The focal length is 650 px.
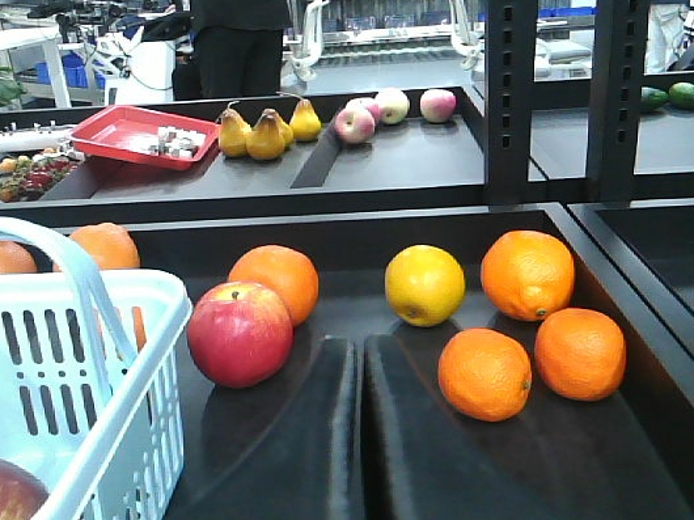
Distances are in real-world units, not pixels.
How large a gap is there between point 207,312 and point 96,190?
69.4 centimetres

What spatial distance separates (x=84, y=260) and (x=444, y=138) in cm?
107.3

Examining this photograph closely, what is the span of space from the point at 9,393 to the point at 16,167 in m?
0.941

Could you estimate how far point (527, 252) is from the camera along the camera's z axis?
2.122 ft

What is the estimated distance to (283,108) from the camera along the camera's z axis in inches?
57.90

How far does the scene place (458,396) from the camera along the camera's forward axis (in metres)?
0.525

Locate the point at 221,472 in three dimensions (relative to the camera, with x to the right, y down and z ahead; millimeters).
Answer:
(-97, 164, 518)

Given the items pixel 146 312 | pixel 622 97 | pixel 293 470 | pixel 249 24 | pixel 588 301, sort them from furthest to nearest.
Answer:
pixel 249 24
pixel 622 97
pixel 588 301
pixel 146 312
pixel 293 470

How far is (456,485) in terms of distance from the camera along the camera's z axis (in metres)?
0.073

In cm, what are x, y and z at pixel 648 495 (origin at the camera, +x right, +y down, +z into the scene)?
(20.7, 16.1, 45.9)

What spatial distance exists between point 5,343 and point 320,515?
1.674 feet

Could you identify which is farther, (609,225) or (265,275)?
(609,225)

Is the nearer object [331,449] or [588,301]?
[331,449]

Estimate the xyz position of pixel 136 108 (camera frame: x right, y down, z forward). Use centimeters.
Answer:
(-47.5, -34.3, 146.8)

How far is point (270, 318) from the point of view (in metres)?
0.588

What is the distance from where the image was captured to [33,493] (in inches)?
12.30

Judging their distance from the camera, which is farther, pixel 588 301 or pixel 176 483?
pixel 588 301

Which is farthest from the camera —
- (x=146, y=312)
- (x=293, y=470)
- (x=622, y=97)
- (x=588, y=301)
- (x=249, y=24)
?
(x=249, y=24)

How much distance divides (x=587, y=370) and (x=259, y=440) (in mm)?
487

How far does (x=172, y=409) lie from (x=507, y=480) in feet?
1.428

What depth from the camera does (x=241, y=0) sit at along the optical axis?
8.445ft

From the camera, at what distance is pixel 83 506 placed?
0.307 metres

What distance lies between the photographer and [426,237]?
0.804 metres
